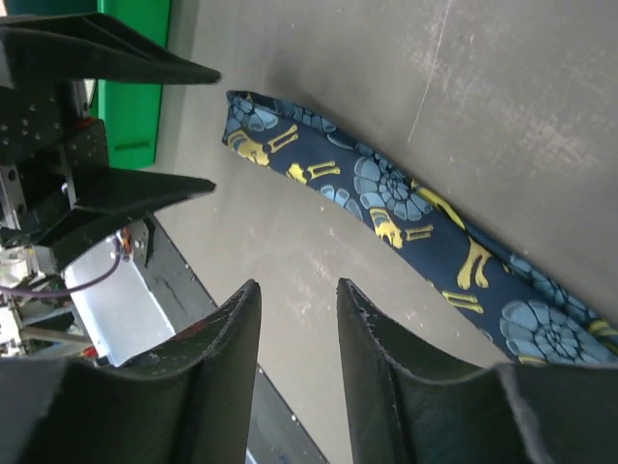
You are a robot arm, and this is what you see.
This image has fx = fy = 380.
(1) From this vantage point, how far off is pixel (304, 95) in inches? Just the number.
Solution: 9.6
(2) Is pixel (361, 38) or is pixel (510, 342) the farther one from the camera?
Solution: pixel (361, 38)
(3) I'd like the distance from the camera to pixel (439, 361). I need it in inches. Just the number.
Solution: 2.9
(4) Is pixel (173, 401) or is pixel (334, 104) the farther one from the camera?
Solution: pixel (334, 104)
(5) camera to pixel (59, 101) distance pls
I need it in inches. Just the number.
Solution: 8.8
